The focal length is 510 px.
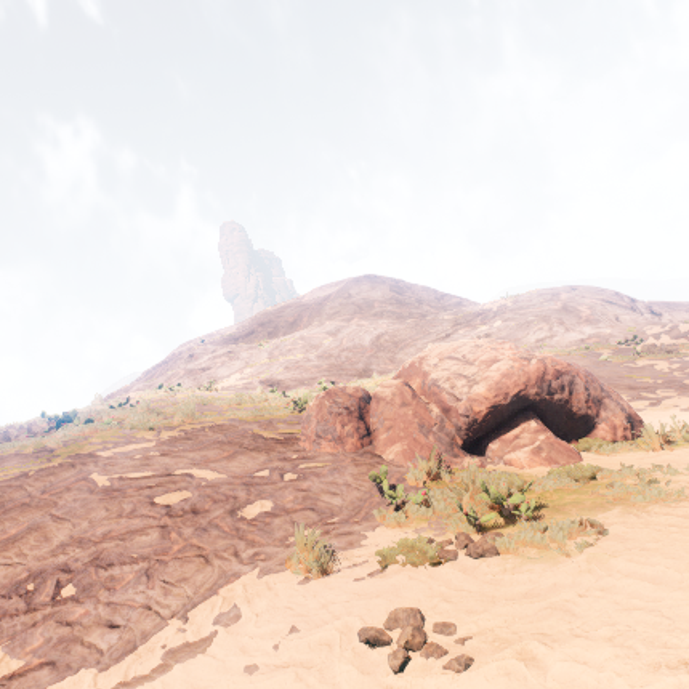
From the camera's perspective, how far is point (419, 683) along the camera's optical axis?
3.00 m

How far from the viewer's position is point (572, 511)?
5.38 metres

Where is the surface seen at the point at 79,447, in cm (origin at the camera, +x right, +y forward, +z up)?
(-458, 895, -179)

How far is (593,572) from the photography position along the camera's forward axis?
3874 millimetres

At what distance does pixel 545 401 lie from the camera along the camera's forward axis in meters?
8.18

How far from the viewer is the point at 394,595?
4293 mm

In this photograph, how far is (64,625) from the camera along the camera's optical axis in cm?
454

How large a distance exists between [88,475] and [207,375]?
26.3m

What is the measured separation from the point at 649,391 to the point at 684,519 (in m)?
9.07

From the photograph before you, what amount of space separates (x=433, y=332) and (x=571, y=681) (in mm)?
29338

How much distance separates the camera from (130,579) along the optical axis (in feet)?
16.9

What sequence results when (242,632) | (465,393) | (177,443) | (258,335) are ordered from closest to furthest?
(242,632) < (465,393) < (177,443) < (258,335)

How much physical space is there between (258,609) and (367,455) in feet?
12.9

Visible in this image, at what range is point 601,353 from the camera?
808 inches

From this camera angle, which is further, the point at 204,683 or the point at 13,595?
the point at 13,595

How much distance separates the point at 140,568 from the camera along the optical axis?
5324 mm

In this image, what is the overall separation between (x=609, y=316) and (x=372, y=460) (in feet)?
79.0

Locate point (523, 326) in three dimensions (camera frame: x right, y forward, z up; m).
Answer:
(9.66, 27.64, 0.97)

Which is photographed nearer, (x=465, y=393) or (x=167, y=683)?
(x=167, y=683)

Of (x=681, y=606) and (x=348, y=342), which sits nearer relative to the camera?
(x=681, y=606)

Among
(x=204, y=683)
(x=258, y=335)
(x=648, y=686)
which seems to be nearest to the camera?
(x=648, y=686)

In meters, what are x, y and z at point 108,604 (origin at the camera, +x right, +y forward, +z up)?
(-2.17, 4.80, -2.40)

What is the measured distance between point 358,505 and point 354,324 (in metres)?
31.1
